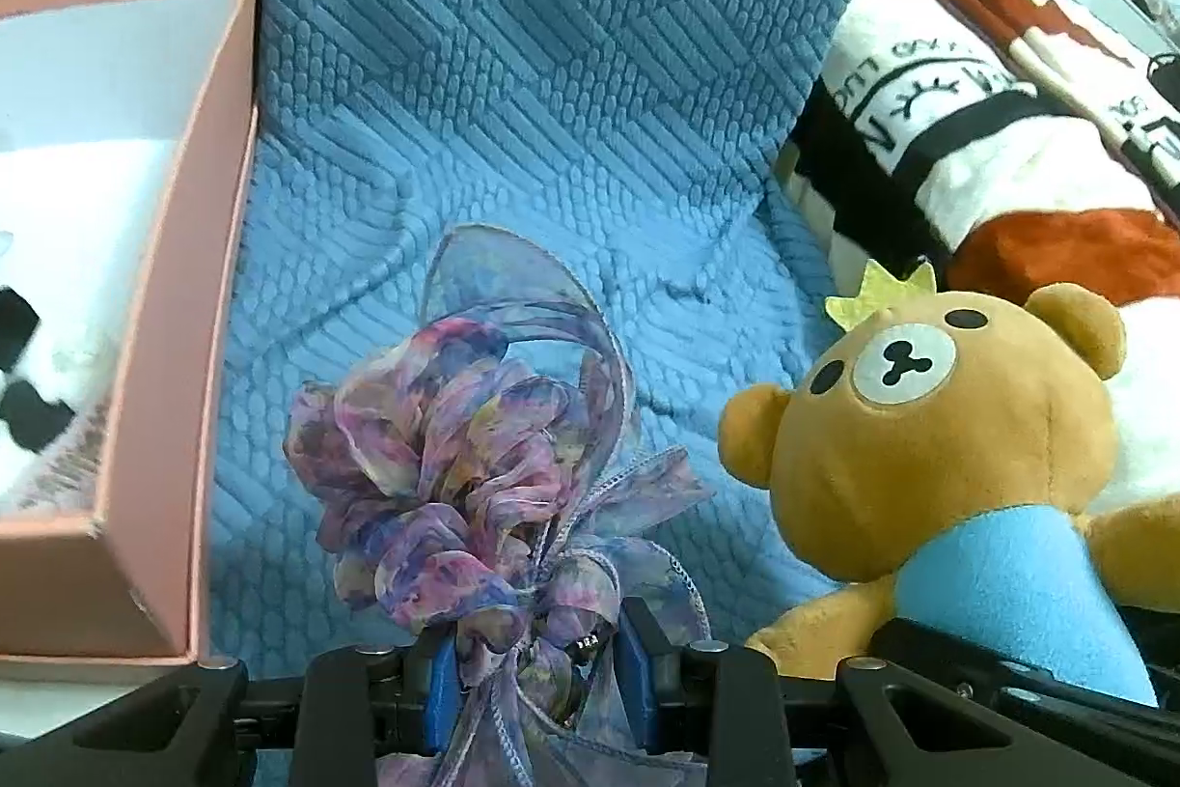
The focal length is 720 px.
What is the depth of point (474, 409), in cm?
16.2
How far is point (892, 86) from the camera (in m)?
0.401
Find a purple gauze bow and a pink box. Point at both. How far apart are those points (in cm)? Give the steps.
Purple gauze bow: at (454, 466), depth ≈ 15.9 cm
Pink box: at (150, 57), depth ≈ 33.2 cm
Gap across the image ≈ 31.2 cm
Depth gap = 33.2 - 15.9 = 17.3 cm
Straight-line distance = √(gap across the image² + depth gap²) = √(31.2² + 17.3²) = 35.7 cm
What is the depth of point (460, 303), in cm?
18.5
